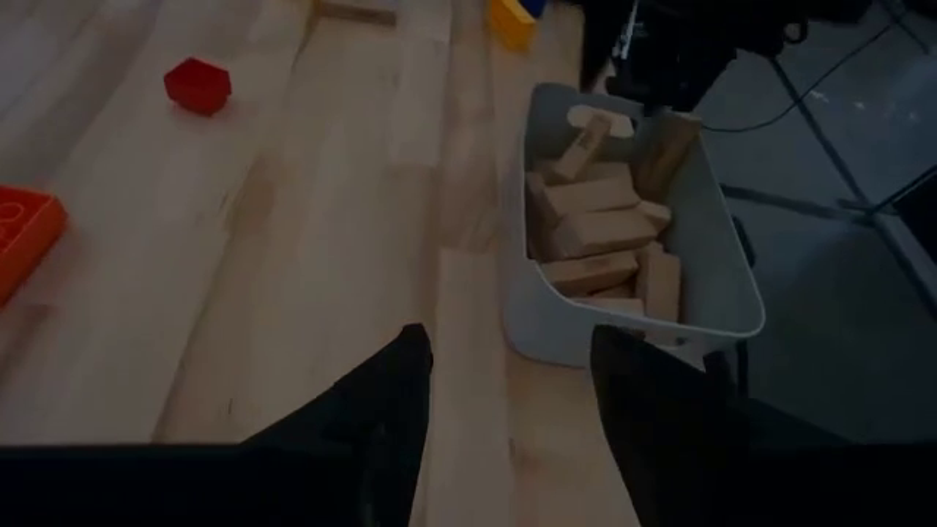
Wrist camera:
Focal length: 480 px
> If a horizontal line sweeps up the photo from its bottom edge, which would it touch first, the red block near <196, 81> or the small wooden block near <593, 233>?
the small wooden block
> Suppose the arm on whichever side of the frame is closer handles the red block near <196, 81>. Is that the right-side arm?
no
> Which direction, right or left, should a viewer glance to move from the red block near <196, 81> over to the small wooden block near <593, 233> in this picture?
right
